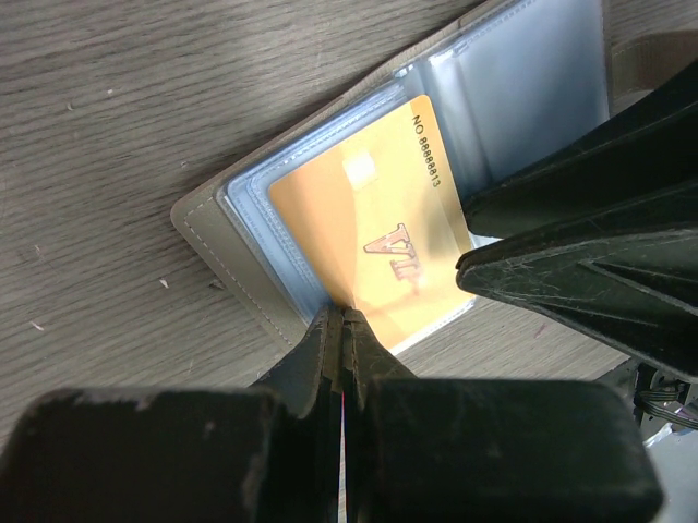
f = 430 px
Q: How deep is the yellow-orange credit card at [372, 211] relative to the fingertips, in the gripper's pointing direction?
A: approx. 16mm
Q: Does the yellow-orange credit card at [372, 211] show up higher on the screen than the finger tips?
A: yes
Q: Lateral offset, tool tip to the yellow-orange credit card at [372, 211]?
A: 10mm to the right
